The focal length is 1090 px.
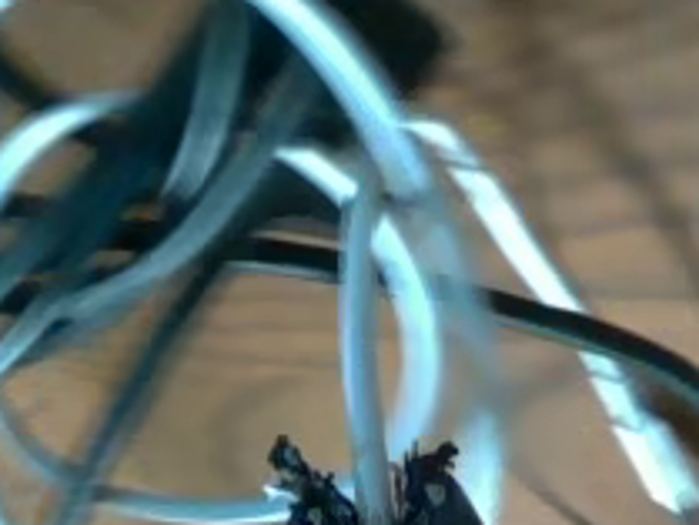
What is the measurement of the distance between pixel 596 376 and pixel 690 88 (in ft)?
0.211

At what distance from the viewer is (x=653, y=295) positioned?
0.164m

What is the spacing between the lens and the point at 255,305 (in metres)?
0.275

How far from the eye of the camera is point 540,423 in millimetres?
208

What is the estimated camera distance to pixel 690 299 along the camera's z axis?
0.520 ft

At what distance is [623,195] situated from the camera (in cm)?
15.6

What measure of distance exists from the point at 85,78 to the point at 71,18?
1.8 centimetres

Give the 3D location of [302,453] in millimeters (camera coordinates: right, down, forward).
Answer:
(-13, 53, 308)

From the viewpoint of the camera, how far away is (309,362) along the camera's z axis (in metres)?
0.270

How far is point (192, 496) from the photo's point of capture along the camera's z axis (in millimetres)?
399

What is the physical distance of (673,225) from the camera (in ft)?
0.499

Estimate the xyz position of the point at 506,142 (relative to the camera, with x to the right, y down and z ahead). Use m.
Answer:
(0.024, -0.019, 0.168)

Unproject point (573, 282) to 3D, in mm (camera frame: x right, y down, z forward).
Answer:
(36, 3, 176)

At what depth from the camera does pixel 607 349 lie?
0.573ft
